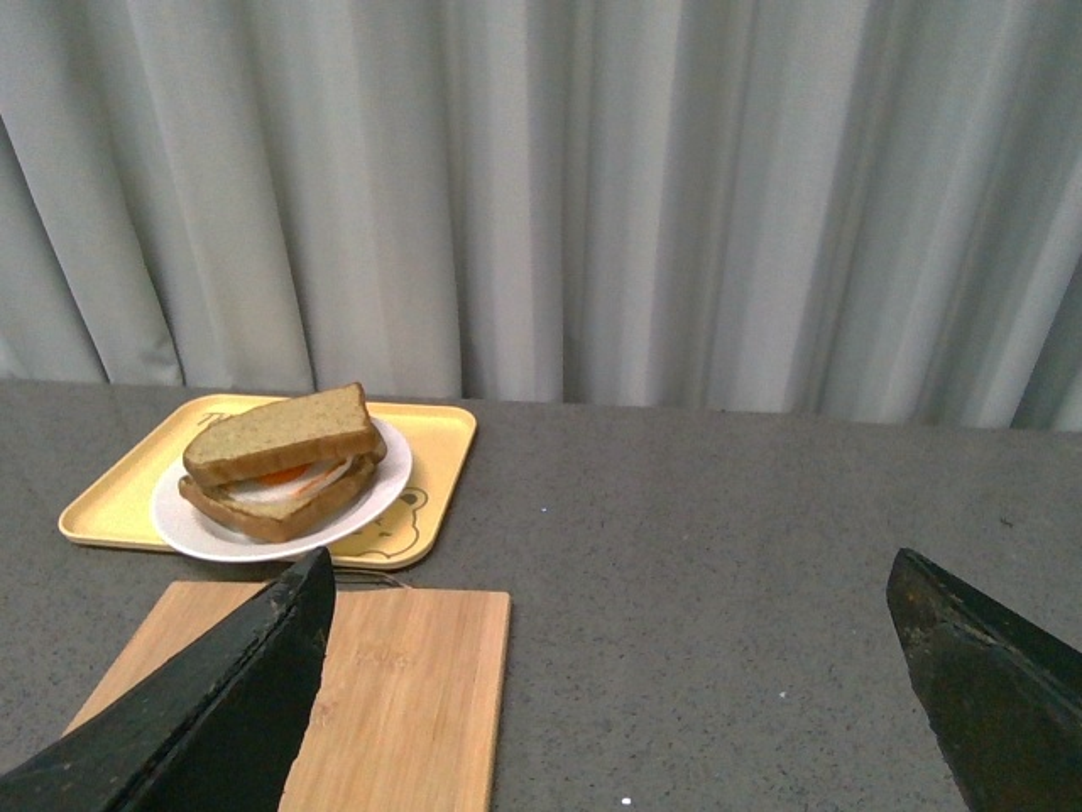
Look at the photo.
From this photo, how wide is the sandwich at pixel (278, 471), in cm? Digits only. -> 15.4
